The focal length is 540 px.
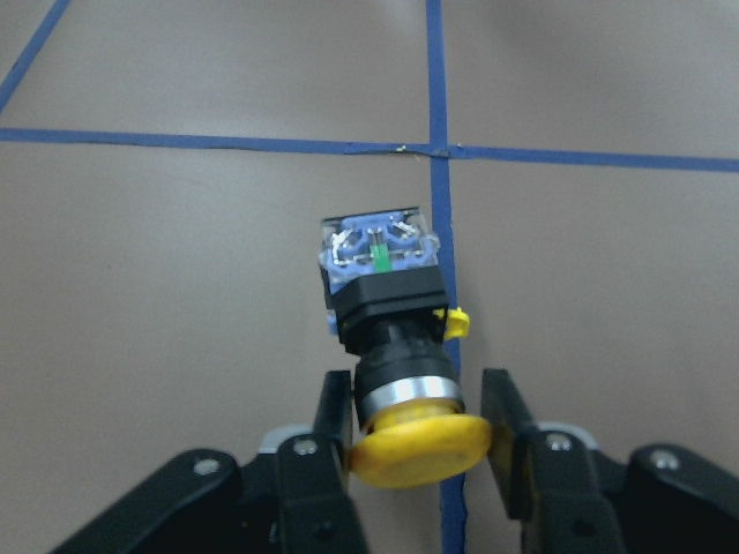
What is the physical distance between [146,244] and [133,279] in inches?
0.76

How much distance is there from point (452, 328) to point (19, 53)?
0.319 m

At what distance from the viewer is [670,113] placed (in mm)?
306

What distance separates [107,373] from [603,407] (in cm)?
19.4

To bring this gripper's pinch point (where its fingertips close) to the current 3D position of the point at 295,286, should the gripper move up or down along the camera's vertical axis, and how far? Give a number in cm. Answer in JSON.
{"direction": "up", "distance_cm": 3.4}

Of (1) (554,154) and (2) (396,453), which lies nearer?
(2) (396,453)

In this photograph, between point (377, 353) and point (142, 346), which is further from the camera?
point (142, 346)

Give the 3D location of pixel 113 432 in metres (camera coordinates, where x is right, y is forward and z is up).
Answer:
(-0.098, 0.198, -0.058)

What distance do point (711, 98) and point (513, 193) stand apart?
14.9 centimetres

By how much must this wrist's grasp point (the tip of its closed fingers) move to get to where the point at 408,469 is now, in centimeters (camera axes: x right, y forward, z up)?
(-0.4, -2.9, -0.8)

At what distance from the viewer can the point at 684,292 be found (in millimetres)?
240

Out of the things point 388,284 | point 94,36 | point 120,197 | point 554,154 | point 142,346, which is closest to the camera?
point 388,284

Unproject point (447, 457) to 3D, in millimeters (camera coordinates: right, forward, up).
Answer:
(17, 130, -44)

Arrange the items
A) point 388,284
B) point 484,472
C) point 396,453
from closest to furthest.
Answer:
point 396,453 < point 388,284 < point 484,472

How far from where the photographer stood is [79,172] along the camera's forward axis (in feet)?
0.877

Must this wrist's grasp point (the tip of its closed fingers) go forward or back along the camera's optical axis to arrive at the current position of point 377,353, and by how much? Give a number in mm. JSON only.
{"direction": "back", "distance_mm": 21}

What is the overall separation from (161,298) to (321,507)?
0.169 m

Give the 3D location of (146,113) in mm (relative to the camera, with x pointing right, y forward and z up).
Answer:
(-126, 292, 88)

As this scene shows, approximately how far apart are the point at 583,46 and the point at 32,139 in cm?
32.2

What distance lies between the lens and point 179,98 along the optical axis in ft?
0.984

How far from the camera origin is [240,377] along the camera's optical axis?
212 millimetres

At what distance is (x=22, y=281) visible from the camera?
9.14 inches

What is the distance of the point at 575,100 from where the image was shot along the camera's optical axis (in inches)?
12.18

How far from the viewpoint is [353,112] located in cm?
29.8

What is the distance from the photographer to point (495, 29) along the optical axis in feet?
1.136

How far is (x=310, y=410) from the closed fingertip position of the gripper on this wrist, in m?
0.061

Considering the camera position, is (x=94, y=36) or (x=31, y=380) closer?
(x=31, y=380)
